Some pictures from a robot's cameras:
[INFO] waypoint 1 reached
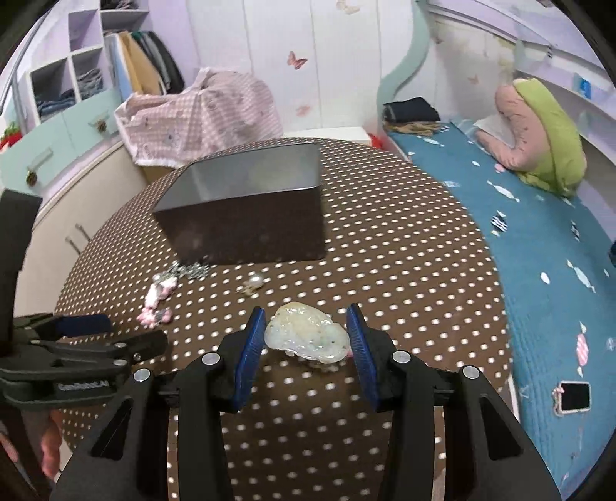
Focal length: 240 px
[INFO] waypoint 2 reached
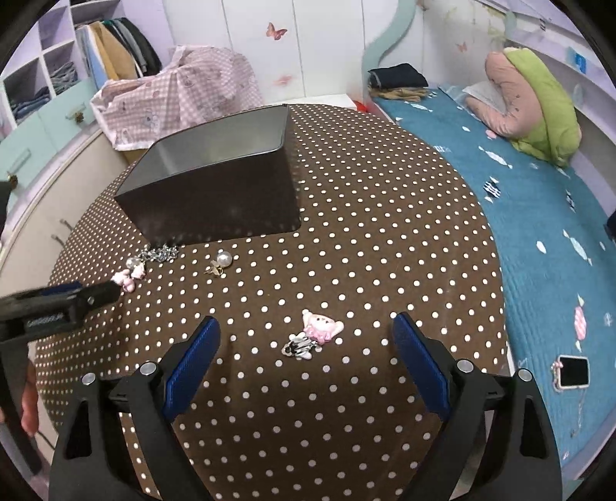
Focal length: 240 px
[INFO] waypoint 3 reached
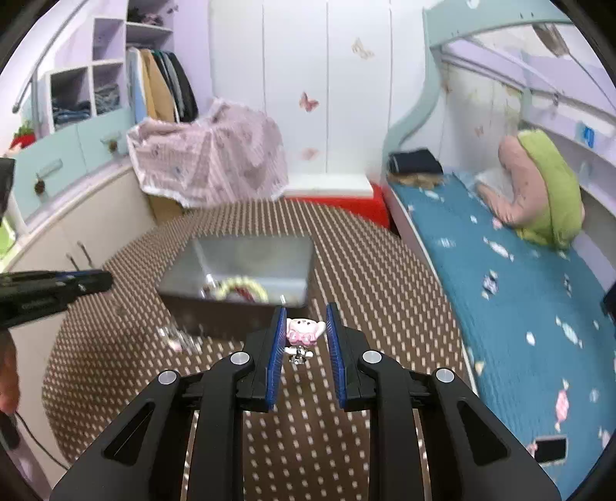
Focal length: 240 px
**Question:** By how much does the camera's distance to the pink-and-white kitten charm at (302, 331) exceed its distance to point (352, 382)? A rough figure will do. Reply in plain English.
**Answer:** It's 2 inches farther away.

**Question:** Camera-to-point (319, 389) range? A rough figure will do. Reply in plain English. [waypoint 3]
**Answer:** 7 inches, roughly.

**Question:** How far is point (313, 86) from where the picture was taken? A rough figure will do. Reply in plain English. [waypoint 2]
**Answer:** About 49 inches from the camera.

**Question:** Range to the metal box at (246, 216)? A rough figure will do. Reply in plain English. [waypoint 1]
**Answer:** Close to 7 inches.

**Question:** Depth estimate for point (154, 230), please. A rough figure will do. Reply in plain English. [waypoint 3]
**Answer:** I'd say 17 inches.

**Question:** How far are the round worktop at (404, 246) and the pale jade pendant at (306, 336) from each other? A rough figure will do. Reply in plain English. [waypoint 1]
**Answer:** Looks like 5 inches.

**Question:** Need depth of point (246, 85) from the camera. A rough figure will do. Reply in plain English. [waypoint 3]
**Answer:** Depth: 48 inches.

